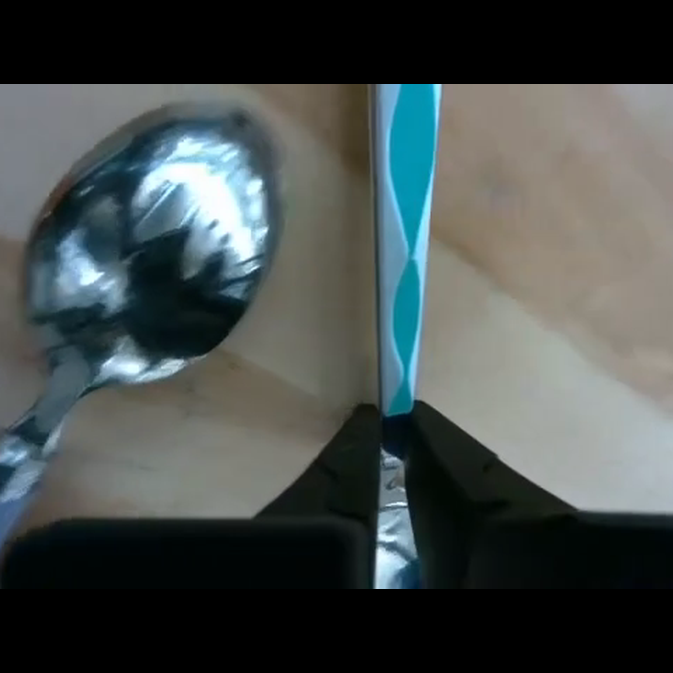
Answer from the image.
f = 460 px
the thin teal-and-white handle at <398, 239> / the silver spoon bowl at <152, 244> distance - 39 mm.
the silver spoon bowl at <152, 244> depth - 68 mm.
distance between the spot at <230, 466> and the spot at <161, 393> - 23 mm.
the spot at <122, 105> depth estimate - 72 mm.
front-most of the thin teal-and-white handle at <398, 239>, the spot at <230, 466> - The thin teal-and-white handle at <398, 239>.
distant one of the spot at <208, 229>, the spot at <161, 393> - The spot at <161, 393>.
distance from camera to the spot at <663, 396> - 116 mm.
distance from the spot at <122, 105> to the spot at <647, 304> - 114 mm.
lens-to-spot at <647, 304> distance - 103 mm.
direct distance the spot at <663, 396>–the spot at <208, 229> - 119 mm.
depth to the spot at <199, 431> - 98 mm.
